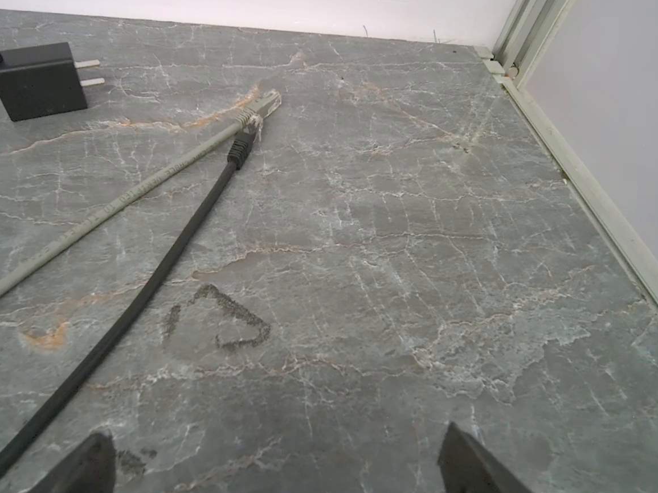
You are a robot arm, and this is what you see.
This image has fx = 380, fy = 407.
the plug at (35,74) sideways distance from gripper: Left 15 centimeters.
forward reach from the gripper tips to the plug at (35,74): 20 centimeters.
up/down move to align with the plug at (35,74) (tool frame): Up 6 centimeters.
